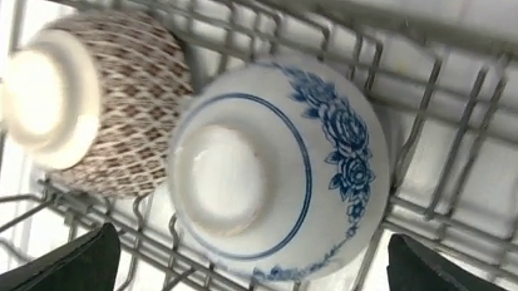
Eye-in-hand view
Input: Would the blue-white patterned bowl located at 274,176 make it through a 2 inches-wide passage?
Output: no
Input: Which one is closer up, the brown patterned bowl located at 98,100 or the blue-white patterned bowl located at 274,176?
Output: blue-white patterned bowl
